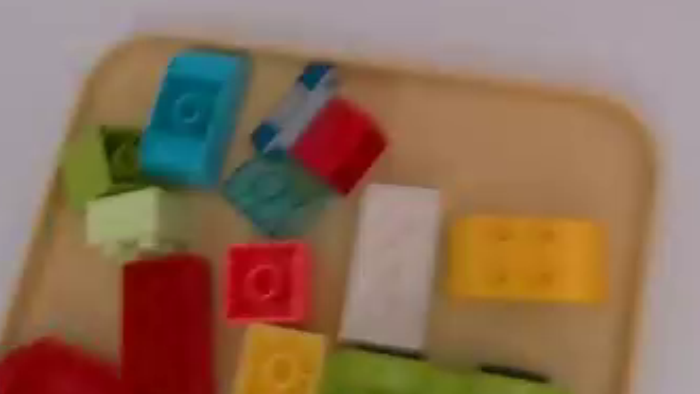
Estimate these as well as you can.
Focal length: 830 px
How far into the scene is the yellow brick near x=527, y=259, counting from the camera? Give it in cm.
31.9
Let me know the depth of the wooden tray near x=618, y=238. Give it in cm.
33.3
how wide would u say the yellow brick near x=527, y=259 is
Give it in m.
0.032
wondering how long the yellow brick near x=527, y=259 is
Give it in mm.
63
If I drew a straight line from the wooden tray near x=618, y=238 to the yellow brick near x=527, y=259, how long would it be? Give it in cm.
4.2
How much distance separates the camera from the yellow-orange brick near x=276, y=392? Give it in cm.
32.1
